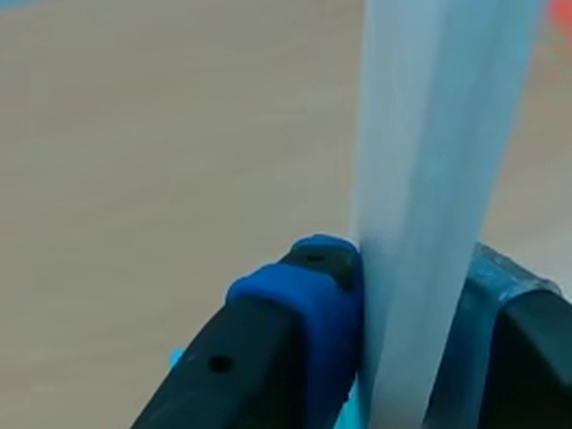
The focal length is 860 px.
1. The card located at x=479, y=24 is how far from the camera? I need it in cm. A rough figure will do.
The depth is 6cm.
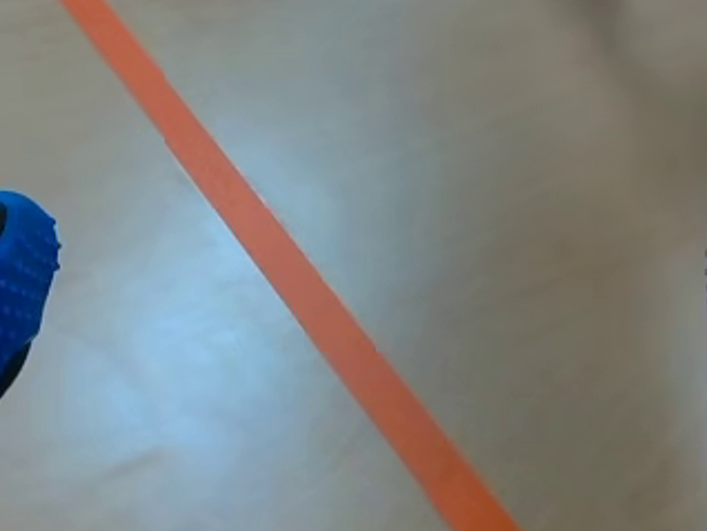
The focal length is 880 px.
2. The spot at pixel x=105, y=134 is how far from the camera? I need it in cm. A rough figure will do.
The depth is 36cm.
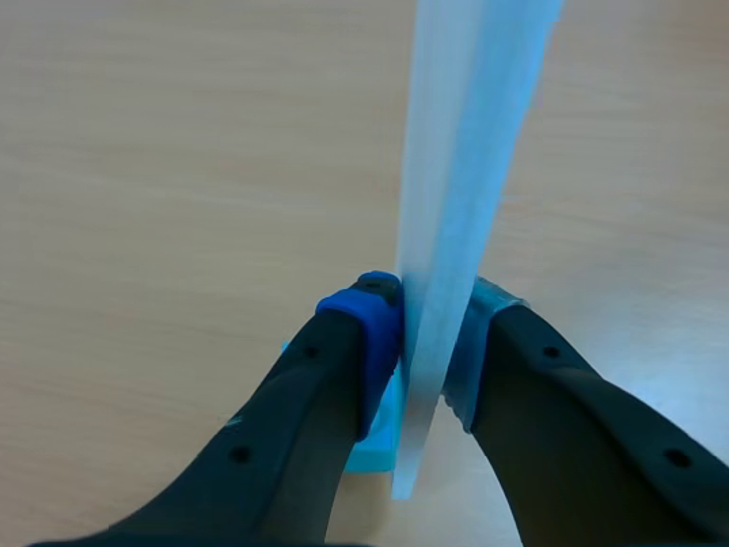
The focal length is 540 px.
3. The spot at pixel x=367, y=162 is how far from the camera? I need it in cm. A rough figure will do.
The depth is 24cm.
